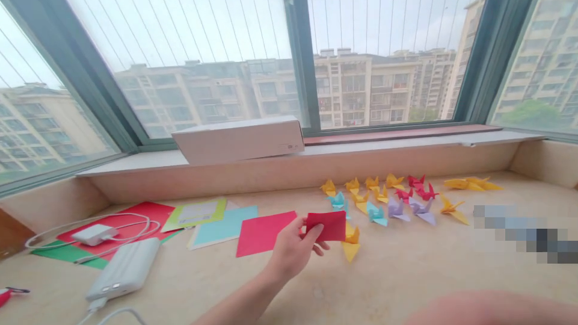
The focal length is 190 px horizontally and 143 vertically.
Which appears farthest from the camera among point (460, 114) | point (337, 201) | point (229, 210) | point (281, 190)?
point (460, 114)

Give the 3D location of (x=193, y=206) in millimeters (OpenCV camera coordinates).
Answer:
(-298, 188, 654)

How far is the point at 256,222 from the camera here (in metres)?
0.51

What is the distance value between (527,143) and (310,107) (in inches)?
32.20

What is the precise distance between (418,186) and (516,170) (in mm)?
445

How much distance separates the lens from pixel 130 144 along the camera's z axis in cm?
91.8

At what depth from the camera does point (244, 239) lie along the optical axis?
446mm

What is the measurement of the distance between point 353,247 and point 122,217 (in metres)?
0.70

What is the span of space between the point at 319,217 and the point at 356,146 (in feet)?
1.48

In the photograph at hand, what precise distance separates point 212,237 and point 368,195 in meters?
0.42

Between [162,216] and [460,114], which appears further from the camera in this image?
[460,114]

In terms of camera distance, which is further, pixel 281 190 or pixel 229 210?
pixel 281 190

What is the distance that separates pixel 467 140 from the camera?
1.849 ft

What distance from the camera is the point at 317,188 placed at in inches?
26.57

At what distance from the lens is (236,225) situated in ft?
1.68

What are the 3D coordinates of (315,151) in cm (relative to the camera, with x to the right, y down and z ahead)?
(9.6, -5.0, 66.8)

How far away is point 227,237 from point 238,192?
0.26 metres

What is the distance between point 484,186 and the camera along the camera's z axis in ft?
1.62

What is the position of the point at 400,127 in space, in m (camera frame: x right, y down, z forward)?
(0.464, -0.192, 0.742)

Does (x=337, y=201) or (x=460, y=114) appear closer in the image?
(x=337, y=201)

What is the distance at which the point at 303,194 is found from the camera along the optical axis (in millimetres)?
651

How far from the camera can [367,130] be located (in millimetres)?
763

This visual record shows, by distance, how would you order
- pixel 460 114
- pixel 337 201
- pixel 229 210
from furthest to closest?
pixel 460 114
pixel 229 210
pixel 337 201
